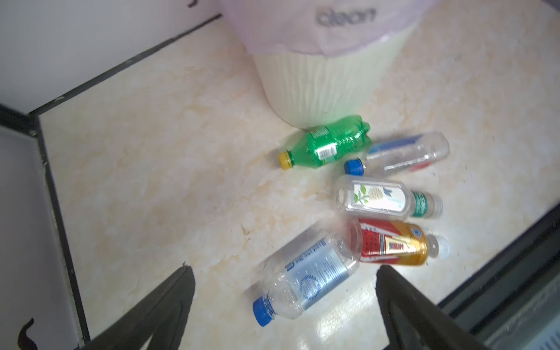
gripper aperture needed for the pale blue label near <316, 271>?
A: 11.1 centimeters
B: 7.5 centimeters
B
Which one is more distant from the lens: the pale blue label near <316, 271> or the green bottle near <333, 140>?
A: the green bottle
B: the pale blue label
A
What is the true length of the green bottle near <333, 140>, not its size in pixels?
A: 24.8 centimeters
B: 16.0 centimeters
B
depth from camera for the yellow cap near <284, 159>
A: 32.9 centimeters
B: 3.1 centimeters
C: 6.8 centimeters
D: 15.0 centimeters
A
